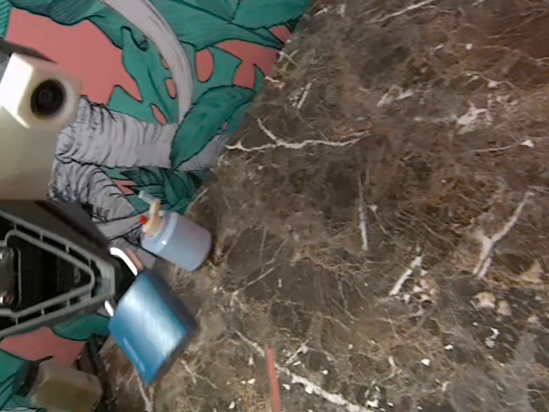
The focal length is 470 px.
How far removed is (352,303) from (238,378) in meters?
0.147

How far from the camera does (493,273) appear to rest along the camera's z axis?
33.7 cm

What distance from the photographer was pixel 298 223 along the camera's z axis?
0.522 meters

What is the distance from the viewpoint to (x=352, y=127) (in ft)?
1.745

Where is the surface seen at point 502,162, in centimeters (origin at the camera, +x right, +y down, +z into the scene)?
(18.2, -3.2, 37.2)

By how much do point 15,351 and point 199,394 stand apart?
1.257 feet

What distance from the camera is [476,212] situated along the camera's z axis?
1.209 feet

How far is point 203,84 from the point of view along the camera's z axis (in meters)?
0.760

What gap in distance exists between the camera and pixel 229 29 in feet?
2.497

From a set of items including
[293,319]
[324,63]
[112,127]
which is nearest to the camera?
[293,319]

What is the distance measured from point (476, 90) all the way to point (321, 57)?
27.1 cm

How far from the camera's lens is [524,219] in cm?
33.8

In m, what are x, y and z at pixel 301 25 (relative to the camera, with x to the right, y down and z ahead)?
(0.043, -0.262, 0.742)

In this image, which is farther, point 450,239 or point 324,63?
point 324,63

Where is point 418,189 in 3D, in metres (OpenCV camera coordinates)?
(0.129, -0.013, 0.421)

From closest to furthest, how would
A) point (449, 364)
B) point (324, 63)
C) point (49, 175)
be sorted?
point (49, 175) < point (449, 364) < point (324, 63)

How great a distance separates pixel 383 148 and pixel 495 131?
4.49 inches

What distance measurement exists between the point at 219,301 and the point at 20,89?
1.193 feet

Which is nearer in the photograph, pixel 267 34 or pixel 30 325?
pixel 30 325

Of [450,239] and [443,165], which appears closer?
[450,239]

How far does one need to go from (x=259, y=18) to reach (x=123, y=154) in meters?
0.301

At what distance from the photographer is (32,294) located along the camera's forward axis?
253 millimetres

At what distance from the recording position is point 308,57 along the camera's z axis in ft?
2.218
